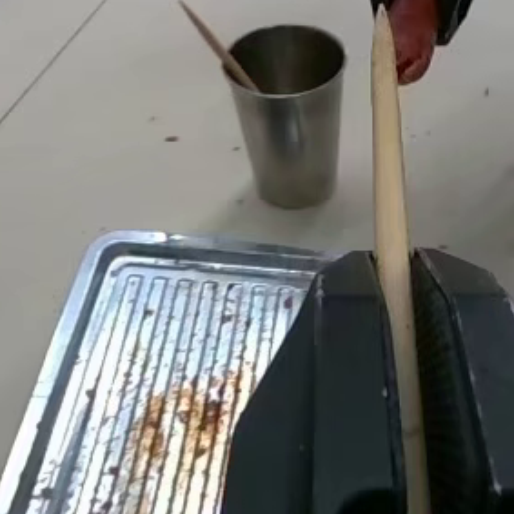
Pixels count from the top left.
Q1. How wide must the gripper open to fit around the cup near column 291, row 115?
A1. About 4.9 centimeters.

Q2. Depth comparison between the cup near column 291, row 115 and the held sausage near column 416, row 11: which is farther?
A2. The cup.

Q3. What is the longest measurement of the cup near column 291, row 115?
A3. About 9.3 centimeters.

